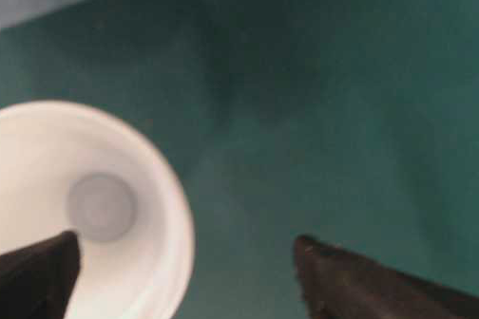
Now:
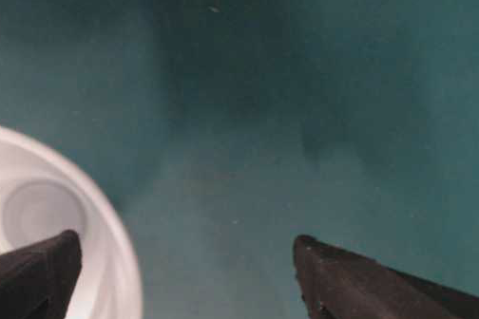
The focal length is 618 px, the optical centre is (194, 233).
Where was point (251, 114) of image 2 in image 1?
[277, 121]
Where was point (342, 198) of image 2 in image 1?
[352, 193]
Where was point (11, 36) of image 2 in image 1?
[86, 54]
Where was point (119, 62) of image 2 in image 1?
[171, 76]
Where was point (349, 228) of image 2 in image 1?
[358, 218]
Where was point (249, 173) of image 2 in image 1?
[275, 169]
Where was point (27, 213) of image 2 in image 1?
[90, 197]
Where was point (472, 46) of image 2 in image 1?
[460, 69]
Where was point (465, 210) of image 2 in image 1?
[456, 205]
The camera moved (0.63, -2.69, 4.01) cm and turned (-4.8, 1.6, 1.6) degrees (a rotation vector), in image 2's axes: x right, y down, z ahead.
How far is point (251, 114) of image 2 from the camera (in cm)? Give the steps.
Match in image 1: (277, 121)
Lens distortion: small
With the camera's turn undone = (277, 121) rotated by (4.8, -1.6, -1.6) degrees = (257, 65)
Parallax in y = 65 - 114 = -49 px
Pixels from centre = 65 - 233 = -168 px
Depth = (focal length * move down - pixels from centre * move ahead) / parallax = (618 * (-2.69) - (-168) * 4.01) / (-49) = (-1662.42 - (-673.68)) / (-49) = -988.74 / (-49) = 20.2 cm
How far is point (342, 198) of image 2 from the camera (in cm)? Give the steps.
Match in image 1: (352, 193)
Lens distortion: small
With the camera's turn undone = (352, 193) rotated by (4.8, -1.6, -1.6) degrees = (333, 137)
Parallax in y = 137 - 198 = -61 px
Pixels from centre = 137 - 233 = -96 px
Depth = (focal length * move down - pixels from centre * move ahead) / parallax = (618 * (-2.69) - (-96) * 4.01) / (-61) = (-1662.42 - (-384.96)) / (-61) = -1277.46 / (-61) = 20.9 cm
